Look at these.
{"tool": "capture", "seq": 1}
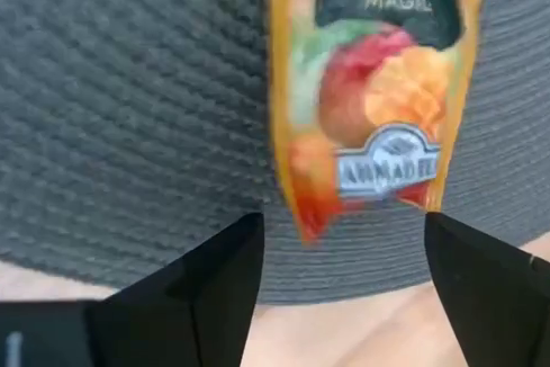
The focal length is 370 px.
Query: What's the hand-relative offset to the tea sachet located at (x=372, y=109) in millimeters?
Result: 4 to the right, 39 up and 14 back
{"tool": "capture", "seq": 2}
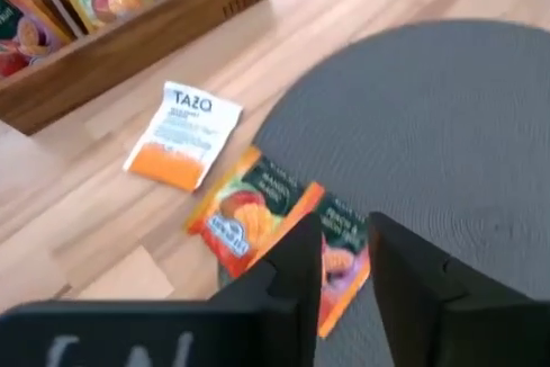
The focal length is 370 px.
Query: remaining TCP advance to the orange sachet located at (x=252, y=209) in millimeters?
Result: 130
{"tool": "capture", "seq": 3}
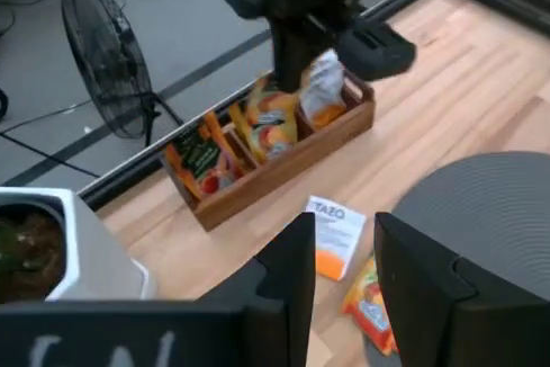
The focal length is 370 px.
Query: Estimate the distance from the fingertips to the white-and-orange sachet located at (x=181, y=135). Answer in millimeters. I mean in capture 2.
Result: 210
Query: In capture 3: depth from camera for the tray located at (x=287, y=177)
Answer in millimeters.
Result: 425
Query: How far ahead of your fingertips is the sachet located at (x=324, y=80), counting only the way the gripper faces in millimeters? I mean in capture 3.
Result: 339
